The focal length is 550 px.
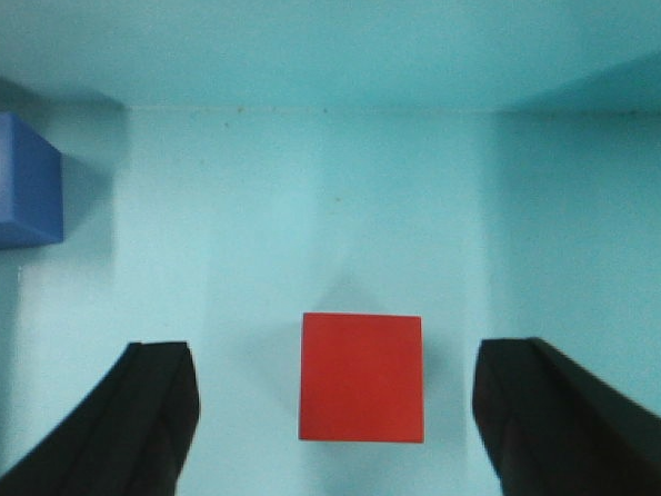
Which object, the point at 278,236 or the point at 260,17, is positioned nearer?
the point at 260,17

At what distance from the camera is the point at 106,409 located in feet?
0.299

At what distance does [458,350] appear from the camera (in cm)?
20.7

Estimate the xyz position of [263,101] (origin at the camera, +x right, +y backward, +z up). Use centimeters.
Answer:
(-2.6, -21.2, 5.7)

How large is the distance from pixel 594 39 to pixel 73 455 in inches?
7.31

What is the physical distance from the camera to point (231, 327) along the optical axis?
0.201 meters

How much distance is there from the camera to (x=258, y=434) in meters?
0.196

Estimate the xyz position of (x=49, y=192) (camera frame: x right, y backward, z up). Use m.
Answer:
(-0.098, -0.192, 0.019)

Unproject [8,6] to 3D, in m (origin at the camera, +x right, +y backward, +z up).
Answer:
(-0.094, -0.157, 0.070)

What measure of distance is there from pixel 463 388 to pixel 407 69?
4.63 inches

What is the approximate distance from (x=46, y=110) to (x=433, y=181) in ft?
0.500

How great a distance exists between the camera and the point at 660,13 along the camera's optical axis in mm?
167

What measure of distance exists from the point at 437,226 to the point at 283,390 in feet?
0.278

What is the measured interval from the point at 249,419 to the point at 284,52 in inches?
5.03

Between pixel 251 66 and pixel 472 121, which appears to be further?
pixel 472 121

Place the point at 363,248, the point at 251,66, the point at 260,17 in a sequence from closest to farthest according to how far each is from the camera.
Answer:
the point at 260,17
the point at 251,66
the point at 363,248

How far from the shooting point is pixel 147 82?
0.197m

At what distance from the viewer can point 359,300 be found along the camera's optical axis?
20.7 cm

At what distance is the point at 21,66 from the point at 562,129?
203mm

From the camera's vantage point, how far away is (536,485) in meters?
0.080

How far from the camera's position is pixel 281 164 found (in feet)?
0.698

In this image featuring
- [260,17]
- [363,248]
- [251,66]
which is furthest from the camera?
[363,248]
